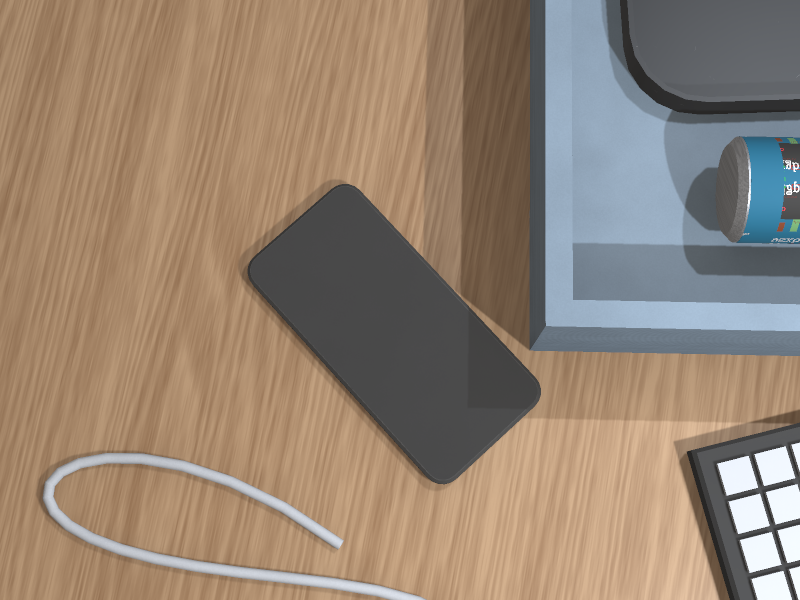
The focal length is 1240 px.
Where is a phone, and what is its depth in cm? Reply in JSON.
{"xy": [394, 333], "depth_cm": 63.2}
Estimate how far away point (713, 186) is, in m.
0.651
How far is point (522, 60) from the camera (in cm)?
66.8
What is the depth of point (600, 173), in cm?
65.2
